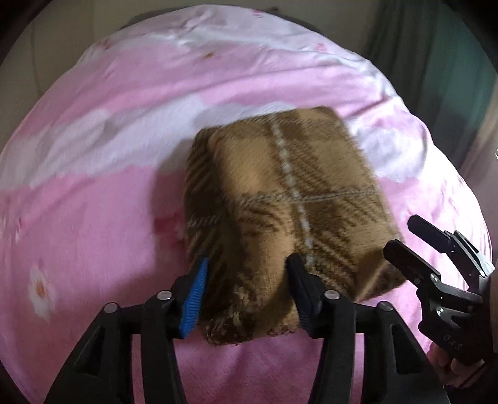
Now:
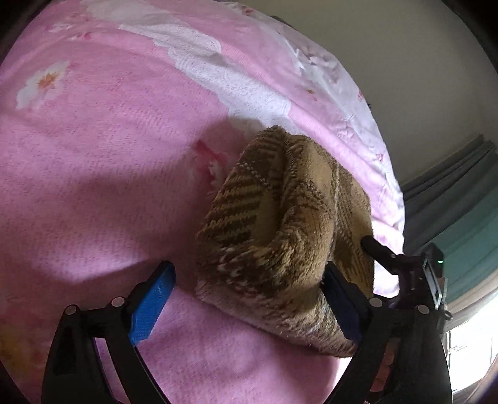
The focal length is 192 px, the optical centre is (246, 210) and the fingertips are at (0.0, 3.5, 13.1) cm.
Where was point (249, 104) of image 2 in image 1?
[164, 137]
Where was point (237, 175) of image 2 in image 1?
[190, 240]
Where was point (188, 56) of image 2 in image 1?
[89, 155]
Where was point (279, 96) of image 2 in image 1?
[182, 99]
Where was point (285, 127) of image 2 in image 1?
[207, 121]
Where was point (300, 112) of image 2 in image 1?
[211, 91]
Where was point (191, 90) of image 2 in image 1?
[114, 186]
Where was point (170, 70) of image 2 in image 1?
[89, 187]
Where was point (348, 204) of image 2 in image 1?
[307, 153]
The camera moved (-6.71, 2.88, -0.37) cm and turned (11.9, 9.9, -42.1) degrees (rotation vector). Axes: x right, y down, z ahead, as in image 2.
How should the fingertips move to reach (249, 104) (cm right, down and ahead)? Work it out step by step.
Match in image 1: (164, 137)
Lens distortion: noticeable, but triangulation still works here
Corrected for the turn = (164, 137) rotated by (-11.9, -9.9, 42.1) degrees = (191, 128)
Shift in x = 191 - 249 = -58 px
Pixels from centre = 191 - 246 = -55 px
Depth = (focal length * move right - pixels from centre * move ahead) / shift = (192 * (-6.71) - (-55) * (-0.37)) / (-58) = (-1288.32 - 20.35) / (-58) = -1308.67 / (-58) = 22.6 cm
Right of the camera ≈ 0.4 cm
Down from the camera ≈ -14.1 cm
Offset = (right, down, depth) - fingertips = (0.4, -14.1, 22.6) - (0.0, 3.5, 13.1) = (0.4, -17.6, 9.5) cm
Between the fingers? no
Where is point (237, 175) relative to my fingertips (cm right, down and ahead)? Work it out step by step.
Match in image 1: (190, 240)
Lens distortion: small
Corrected for the turn = (190, 240) rotated by (-11.9, -9.9, 42.1) degrees = (131, 219)
Shift in x = 131 - 237 = -106 px
Pixels from centre = 131 - 246 = -115 px
Depth = (focal length * move right - pixels from centre * move ahead) / shift = (192 * (-6.71) - (-115) * (-0.37)) / (-106) = (-1288.32 - 42.55) / (-106) = -1330.87 / (-106) = 12.6 cm
Right of the camera = (x - centre x) * depth / focal length = (237 - 246) * 12.6 / 192 = -0.6 cm
Down from the camera = (y - centre y) * depth / focal length = (175 - 210) * 12.6 / 192 = -2.3 cm
Offset = (right, down, depth) - fingertips = (-0.6, -2.3, 12.6) - (0.0, 3.5, 13.1) = (-0.6, -5.8, -0.5) cm
Between the fingers? no
